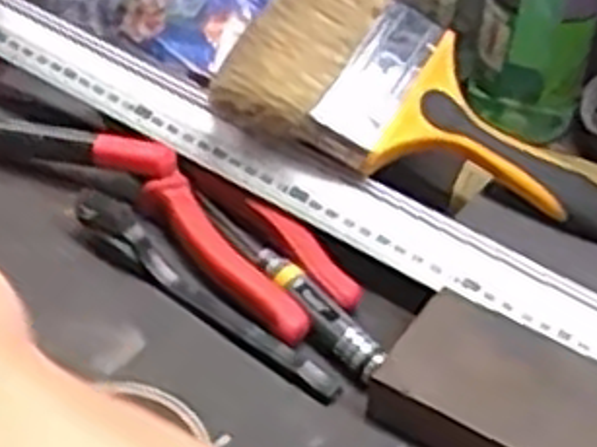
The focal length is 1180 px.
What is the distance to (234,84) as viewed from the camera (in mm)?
589

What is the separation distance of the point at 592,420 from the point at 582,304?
6.3cm

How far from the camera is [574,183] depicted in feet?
1.974

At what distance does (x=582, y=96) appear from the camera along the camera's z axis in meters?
0.717

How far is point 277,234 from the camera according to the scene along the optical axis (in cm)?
59.7

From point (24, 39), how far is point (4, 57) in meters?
0.017

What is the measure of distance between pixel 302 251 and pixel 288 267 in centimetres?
1.2

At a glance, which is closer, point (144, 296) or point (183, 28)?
point (144, 296)

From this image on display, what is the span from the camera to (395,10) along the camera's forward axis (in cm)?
62.7

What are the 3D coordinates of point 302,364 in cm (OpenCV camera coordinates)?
(0.2, 6.6, 54.9)

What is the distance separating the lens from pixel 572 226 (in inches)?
23.79

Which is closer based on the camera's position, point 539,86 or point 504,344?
point 504,344

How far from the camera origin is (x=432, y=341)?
540mm

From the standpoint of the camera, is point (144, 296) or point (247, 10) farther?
point (247, 10)

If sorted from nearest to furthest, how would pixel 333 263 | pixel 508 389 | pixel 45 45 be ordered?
pixel 508 389 < pixel 333 263 < pixel 45 45

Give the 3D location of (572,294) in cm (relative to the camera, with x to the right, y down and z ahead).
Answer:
(13.0, 3.4, 55.6)

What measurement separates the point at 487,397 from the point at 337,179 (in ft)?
0.481

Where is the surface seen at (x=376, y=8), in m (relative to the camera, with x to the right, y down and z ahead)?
(0.041, -0.113, 0.620)

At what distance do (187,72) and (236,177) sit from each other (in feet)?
0.273

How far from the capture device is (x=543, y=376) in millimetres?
528

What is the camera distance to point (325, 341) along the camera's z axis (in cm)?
55.6

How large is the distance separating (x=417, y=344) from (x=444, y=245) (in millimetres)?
57

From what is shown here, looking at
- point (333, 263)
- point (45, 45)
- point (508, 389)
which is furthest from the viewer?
point (45, 45)
